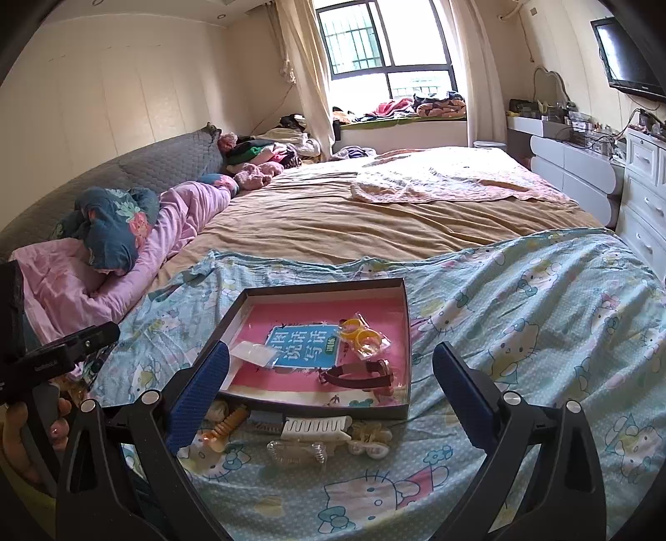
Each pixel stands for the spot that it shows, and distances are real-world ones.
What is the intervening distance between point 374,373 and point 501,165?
120.4 centimetres

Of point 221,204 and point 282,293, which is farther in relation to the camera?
point 221,204

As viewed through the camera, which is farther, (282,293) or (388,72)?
(388,72)

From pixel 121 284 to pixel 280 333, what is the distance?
21.97 inches

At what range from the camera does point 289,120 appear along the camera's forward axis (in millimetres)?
2417

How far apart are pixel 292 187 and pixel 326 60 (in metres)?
2.18

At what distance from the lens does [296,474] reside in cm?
20.6

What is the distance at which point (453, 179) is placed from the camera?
0.87 metres

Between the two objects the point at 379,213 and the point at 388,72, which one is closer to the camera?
the point at 379,213

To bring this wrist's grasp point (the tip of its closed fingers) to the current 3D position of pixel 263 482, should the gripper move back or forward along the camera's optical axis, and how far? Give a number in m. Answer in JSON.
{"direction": "forward", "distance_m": 0.071}

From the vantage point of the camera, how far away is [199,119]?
187.4 centimetres

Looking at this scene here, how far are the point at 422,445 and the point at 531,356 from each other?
0.610 feet

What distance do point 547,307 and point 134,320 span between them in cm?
88.2

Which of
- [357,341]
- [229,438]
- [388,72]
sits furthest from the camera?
[388,72]

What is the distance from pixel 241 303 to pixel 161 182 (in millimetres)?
1528

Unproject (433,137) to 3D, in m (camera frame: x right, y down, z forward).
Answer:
(1.097, -1.459, 2.300)

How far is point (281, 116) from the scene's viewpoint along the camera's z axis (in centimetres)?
248.6

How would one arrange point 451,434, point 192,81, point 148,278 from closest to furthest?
point 451,434, point 148,278, point 192,81

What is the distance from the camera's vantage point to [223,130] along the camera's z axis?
2.17 meters

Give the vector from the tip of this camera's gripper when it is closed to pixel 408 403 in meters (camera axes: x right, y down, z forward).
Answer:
(0.077, 0.094, 0.095)

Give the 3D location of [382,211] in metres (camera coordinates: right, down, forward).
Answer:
(0.155, -0.184, 0.737)

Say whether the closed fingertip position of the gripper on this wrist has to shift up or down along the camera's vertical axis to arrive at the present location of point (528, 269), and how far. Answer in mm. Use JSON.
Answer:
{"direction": "up", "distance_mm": 44}

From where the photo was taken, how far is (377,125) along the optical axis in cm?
243.9

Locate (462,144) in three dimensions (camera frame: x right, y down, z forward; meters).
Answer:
(1.407, -1.376, 2.217)

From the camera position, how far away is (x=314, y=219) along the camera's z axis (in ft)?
2.61

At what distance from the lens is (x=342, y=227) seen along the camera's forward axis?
710 mm

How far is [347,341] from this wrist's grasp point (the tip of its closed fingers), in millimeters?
235
